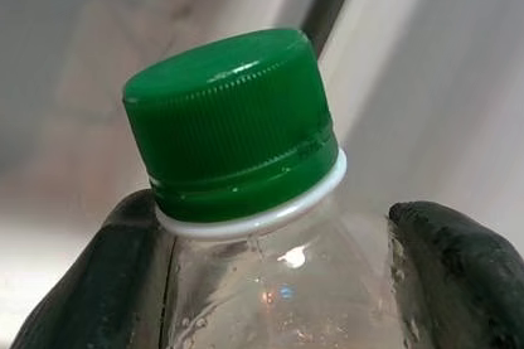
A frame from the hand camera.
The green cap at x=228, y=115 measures 2.8 cm across.
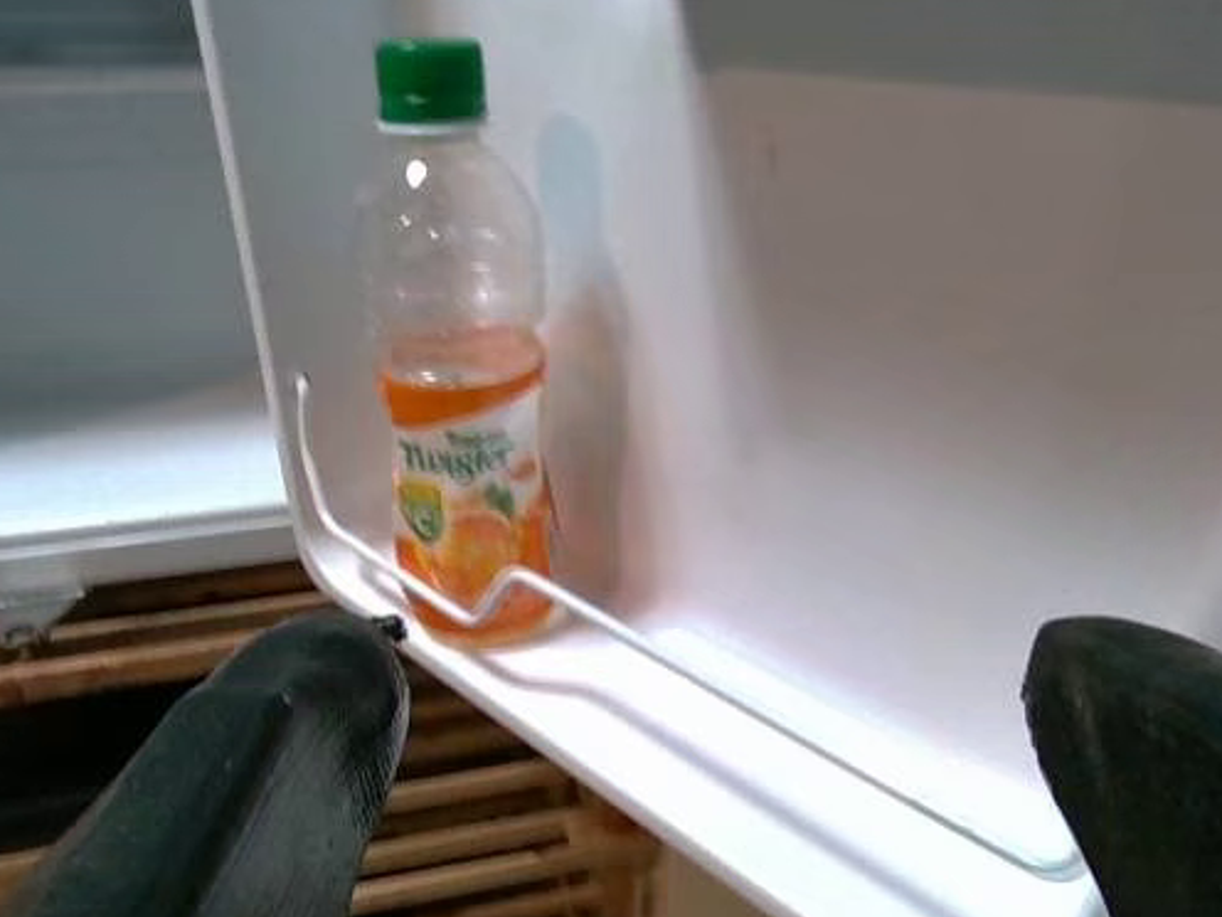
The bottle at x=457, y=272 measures 5.7 cm across.
